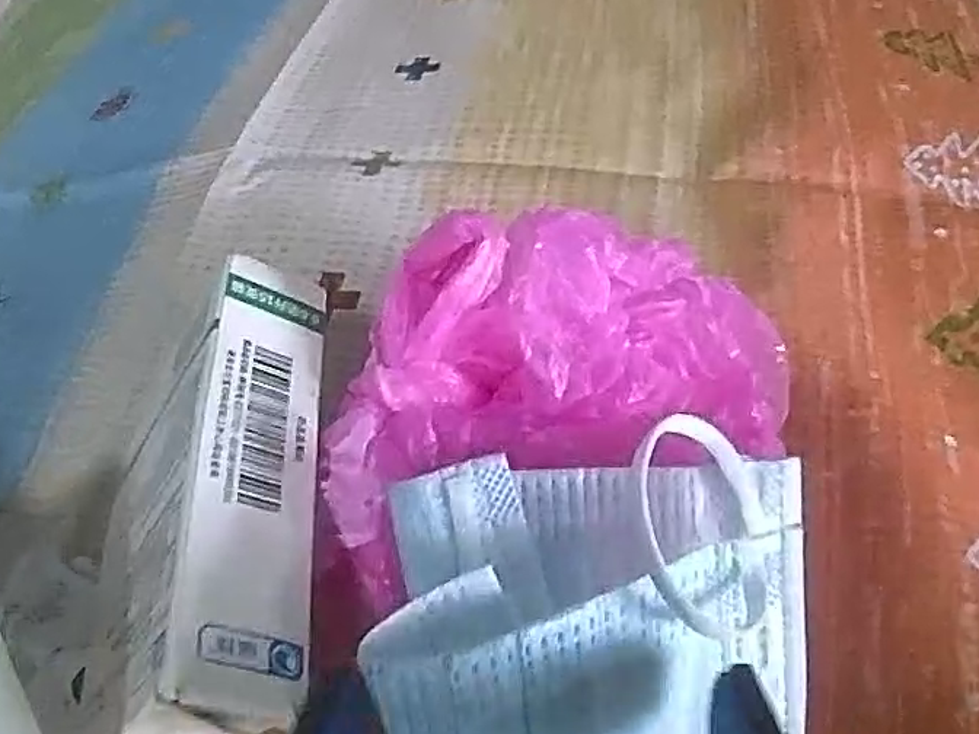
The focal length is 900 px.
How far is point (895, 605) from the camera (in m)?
0.19
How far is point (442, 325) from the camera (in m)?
0.16
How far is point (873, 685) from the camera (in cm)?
17.9
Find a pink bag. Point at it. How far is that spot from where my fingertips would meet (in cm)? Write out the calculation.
Where the fingertips would meet: pixel (542, 716), depth ≈ 12.9 cm
Pink bag: pixel (547, 334), depth ≈ 15.9 cm
Forward = object depth - fingertip depth = 15.9 - 12.9 = 3.0 cm
Right of the fingertips ≈ 0.1 cm
Down from the fingertips ≈ -6.1 cm
Total distance = sqrt(forward^2 + right^2 + down^2) = sqrt(3.0^2 + 0.1^2 + (-6.1)^2) = 6.8 cm
